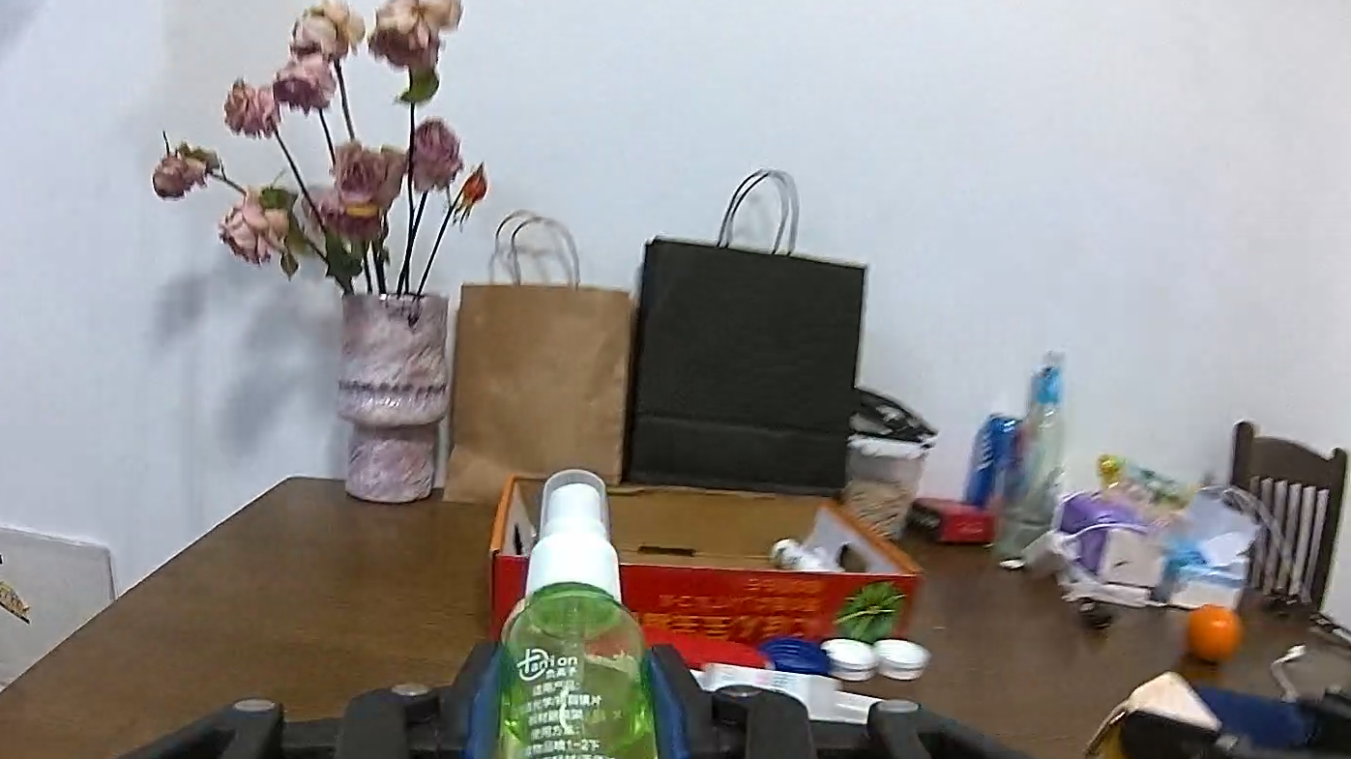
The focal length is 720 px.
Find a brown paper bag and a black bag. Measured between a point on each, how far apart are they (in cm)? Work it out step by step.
Brown paper bag: pixel (542, 358), depth ≈ 83.4 cm
Black bag: pixel (746, 340), depth ≈ 78.0 cm
Offset in the image plane ≈ 22.9 cm
Depth offset = 83.4 - 78.0 = 5.4 cm
Total distance = sqrt(offset in the image plane^2 + depth offset^2) = sqrt(22.9^2 + 5.4^2) = 23.5 cm
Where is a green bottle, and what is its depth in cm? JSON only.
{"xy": [579, 746], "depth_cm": 12.2}
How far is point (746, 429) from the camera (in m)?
0.799
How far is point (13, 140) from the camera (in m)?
0.803
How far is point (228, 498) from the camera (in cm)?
94.8
